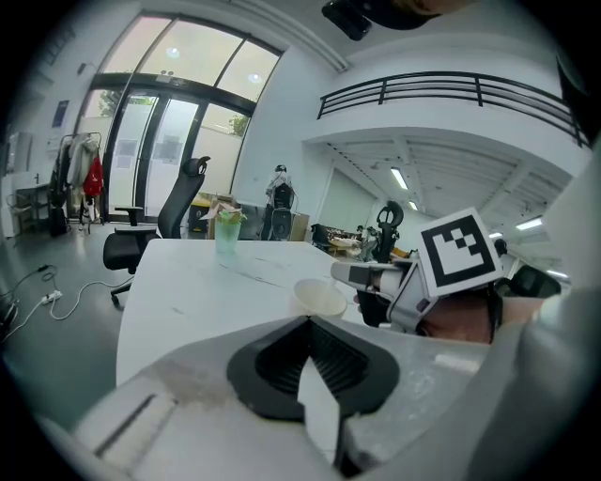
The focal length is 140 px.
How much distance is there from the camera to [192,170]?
0.831 meters

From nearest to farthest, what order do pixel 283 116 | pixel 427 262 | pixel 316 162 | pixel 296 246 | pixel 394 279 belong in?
pixel 427 262 < pixel 394 279 < pixel 296 246 < pixel 283 116 < pixel 316 162

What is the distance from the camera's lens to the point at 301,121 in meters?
2.521

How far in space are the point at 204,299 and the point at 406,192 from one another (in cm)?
545.0

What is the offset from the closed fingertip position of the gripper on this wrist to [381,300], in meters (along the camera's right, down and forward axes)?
(0.087, 0.015, 0.042)

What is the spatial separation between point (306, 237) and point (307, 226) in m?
0.285

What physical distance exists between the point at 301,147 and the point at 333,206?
191.0cm

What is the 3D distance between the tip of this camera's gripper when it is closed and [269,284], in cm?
24.6

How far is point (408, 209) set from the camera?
4.442 m

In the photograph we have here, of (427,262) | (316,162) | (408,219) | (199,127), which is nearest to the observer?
(427,262)

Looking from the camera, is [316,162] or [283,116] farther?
[316,162]

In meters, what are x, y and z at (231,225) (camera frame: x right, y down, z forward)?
(-0.207, -0.052, 0.382)

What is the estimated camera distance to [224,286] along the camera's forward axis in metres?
0.271

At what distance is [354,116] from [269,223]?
2.237 meters

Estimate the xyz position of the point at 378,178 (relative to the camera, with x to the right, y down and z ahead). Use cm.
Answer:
(237.4, -207.6, 391.9)

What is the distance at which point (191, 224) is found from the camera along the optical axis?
2.171 meters

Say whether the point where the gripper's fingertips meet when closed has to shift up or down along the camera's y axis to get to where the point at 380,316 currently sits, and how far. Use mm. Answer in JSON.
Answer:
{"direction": "down", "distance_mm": 49}

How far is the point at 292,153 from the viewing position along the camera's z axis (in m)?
2.750

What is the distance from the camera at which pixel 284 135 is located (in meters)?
2.485

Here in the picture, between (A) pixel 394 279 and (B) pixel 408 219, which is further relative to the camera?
(B) pixel 408 219

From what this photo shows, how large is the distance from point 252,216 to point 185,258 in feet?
7.841

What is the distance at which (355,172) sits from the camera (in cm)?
393.4

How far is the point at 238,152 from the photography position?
93.78 inches

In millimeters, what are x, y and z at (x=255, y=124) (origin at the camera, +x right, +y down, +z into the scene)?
(-896, -2260, 2137)

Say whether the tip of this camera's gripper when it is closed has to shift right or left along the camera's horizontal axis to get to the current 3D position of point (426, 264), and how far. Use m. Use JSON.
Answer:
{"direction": "right", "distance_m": 0.096}

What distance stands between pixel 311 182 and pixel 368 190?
2469mm

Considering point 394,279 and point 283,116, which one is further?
point 283,116
